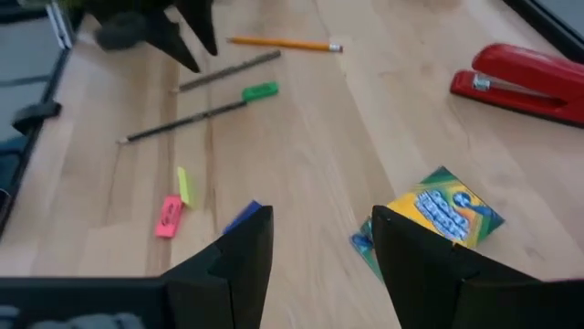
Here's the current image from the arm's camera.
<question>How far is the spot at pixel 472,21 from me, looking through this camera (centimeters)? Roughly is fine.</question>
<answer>46 centimeters</answer>
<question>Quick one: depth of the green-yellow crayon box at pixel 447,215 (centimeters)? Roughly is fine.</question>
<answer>27 centimeters</answer>
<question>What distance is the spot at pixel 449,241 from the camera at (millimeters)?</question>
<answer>76 millimeters</answer>
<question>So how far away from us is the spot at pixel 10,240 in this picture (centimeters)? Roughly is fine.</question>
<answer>31 centimeters</answer>
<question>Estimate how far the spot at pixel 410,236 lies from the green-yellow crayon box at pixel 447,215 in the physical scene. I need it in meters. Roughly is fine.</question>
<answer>0.22 meters</answer>
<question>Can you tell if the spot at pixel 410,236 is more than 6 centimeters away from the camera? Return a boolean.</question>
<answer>true</answer>
